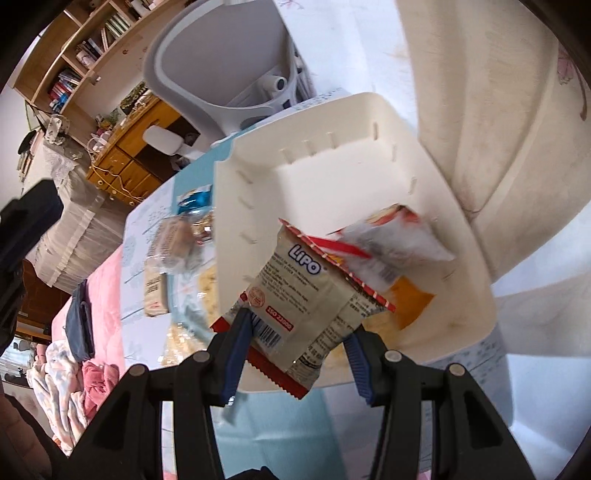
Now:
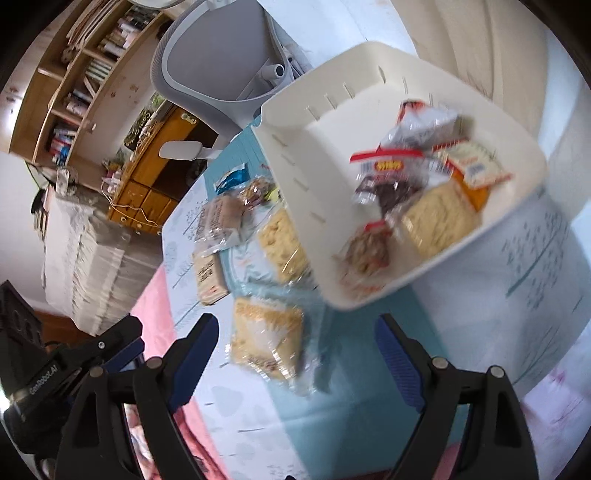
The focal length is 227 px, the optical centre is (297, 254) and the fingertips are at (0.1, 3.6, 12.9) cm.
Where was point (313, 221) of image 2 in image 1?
[245, 286]
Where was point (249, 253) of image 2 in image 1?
[192, 283]
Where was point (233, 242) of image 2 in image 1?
[179, 270]
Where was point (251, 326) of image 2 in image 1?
[178, 355]
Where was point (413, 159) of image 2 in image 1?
[358, 259]
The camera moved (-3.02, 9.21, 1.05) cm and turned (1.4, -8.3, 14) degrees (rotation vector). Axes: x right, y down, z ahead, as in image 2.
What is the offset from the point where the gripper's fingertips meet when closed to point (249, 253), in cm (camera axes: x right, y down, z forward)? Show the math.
Same point in image 1: (192, 283)
Lens distortion: too large to triangulate
Depth by eye ≈ 34.6 cm
Right of the camera = (x - centre x) · depth / focal length = (249 - 297) · 34.6 / 227 = -7.3 cm
Down from the camera = (y - centre y) · depth / focal length = (253 - 254) · 34.6 / 227 = -0.2 cm
Offset = (right, down, depth) - fingertips = (-7.3, -0.2, 34.6) - (0.1, 3.6, 12.9) = (-7.4, -3.8, 21.7) cm
Would the fingertips close on that exact spot? no
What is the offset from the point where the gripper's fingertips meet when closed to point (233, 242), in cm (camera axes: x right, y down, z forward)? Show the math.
Same point in image 1: (179, 270)
Lens distortion: too large to triangulate
Depth by eye ≈ 33.4 cm
Right of the camera ≈ -9.7 cm
Down from the camera ≈ -1.8 cm
Offset = (right, down, depth) - fingertips = (-9.7, -1.8, 33.4) - (0.1, 3.6, 12.9) = (-9.8, -5.4, 20.5) cm
Would the fingertips close on that exact spot? no
